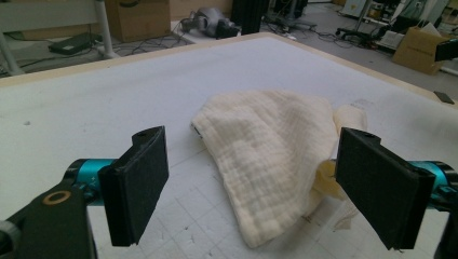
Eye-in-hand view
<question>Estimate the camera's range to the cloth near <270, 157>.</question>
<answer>20.3 cm</answer>
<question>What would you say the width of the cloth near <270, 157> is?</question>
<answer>10.2 cm</answer>
